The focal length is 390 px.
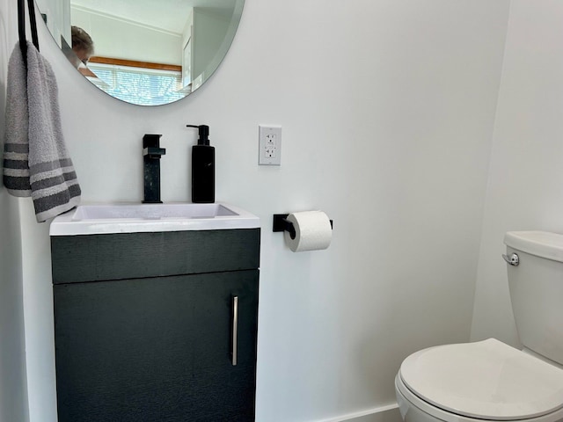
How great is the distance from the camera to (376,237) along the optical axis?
4.87 ft

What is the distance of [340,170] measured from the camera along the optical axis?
1394 millimetres

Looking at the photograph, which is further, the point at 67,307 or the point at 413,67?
the point at 413,67

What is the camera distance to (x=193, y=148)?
1.17 meters

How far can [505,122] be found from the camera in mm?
1553

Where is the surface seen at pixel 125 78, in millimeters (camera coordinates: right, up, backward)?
(-452, 383, -1126)

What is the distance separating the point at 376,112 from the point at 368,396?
112 cm

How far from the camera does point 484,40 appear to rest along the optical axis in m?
1.52

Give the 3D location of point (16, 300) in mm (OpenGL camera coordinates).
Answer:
(-701, -236, -1027)

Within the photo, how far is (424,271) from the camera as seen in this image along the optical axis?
158 centimetres

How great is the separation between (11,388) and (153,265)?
1.71ft

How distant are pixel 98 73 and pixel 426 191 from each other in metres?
1.21

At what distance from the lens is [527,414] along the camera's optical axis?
3.05 ft

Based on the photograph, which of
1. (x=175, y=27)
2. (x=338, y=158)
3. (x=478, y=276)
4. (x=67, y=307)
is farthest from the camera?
(x=478, y=276)

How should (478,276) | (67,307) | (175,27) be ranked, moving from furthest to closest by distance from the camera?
(478,276) → (175,27) → (67,307)

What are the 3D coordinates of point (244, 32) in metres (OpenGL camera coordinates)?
(-0.12, 0.55, -1.21)

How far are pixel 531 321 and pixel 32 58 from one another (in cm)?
156

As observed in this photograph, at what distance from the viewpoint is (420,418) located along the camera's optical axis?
1007 mm

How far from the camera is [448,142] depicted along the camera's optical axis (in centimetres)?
153

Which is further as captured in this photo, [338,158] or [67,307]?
[338,158]

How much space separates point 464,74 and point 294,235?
940 mm

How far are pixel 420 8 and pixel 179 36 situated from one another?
87 centimetres

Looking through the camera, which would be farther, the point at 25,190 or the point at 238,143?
the point at 238,143
